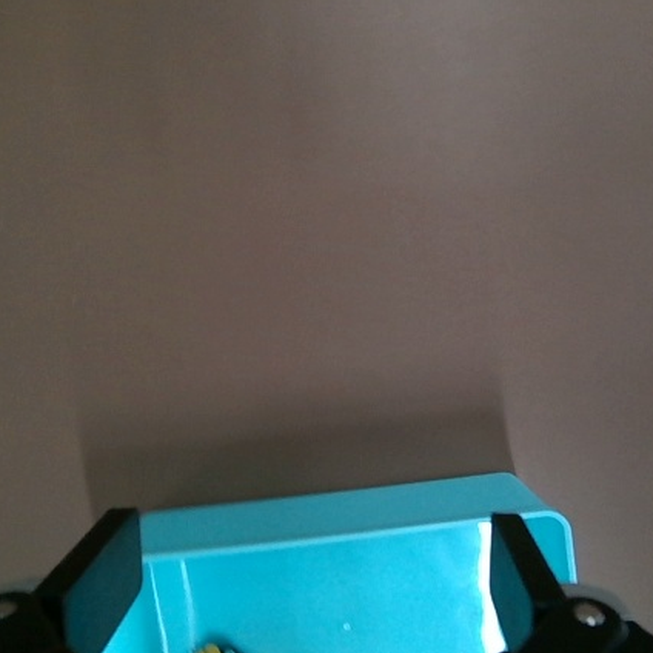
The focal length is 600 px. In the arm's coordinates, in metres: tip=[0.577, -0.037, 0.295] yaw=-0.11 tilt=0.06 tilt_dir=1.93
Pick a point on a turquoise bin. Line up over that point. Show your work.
Turquoise bin: at (364, 582)
Where the gripper would land: (351, 361)
Error right in the picture ≈ 0.007 m
Error up in the picture ≈ -0.179 m
Picture right, in the arm's axes = (cos(yaw), sin(yaw)) = (cos(-0.11), sin(-0.11)) = (0.994, -0.110)
Picture up, in the arm's axes = (-sin(yaw), cos(yaw)) = (0.110, 0.994)
Move = error right × picture right + error up × picture up = 0.007 × (0.994, -0.110) + (-0.179) × (0.110, 0.994) = (-0.013, -0.179) m
Goal = tip + move = (0.577, -0.037) + (-0.013, -0.179) = (0.564, -0.216) m
Distance to move = √((-0.013)² + (-0.179)²) = 0.179 m
Lined up before the move (within 0.02 m)? 0.179 ≥ 0.02, so no
